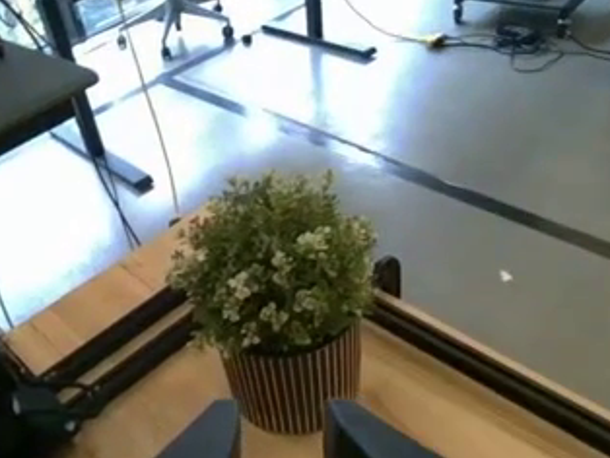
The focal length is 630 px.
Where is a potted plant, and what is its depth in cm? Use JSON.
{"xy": [269, 272], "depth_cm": 46.9}
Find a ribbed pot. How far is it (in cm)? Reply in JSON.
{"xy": [286, 385], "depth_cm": 54.1}
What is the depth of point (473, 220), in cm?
219.6
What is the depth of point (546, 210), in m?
2.172
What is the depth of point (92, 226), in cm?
256.5
